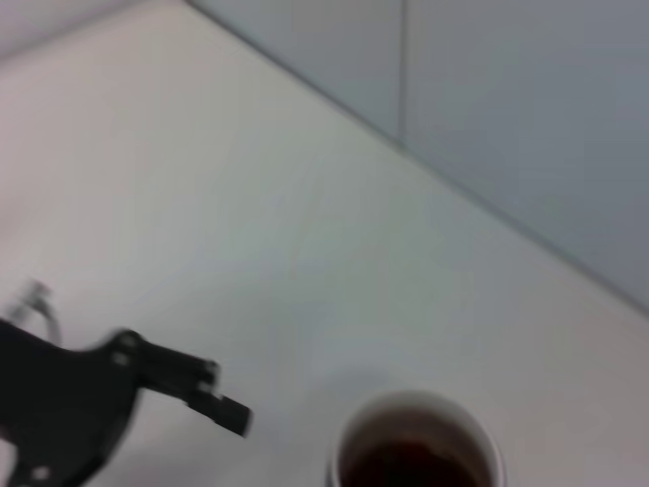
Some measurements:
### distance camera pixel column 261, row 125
628 millimetres.

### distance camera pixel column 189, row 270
500 millimetres.

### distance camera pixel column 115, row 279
497 millimetres.

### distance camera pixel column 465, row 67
443 millimetres.

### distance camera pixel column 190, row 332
458 millimetres.

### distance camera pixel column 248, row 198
554 millimetres.

